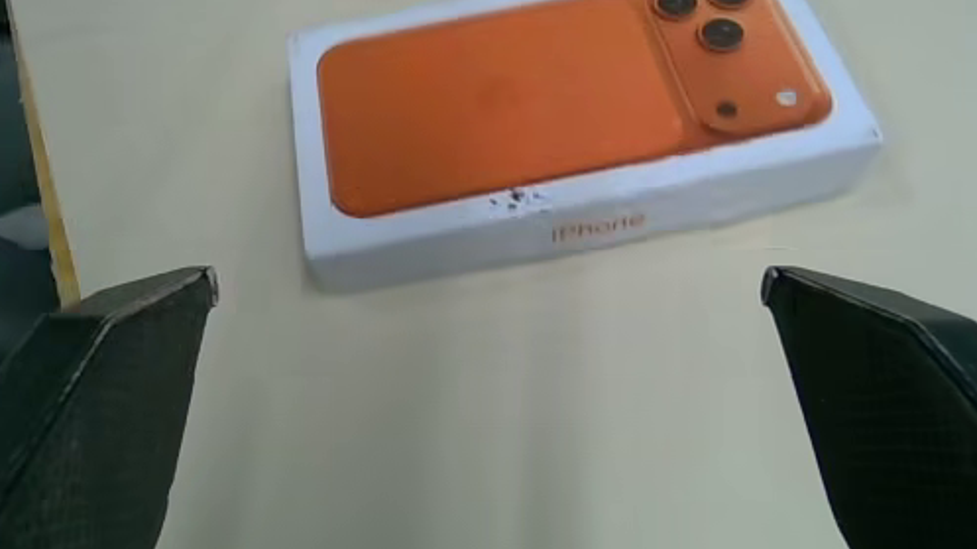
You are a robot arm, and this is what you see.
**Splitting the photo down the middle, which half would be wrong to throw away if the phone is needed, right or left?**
right

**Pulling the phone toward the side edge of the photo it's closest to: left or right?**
right

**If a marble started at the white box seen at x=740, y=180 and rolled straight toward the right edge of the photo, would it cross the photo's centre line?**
no

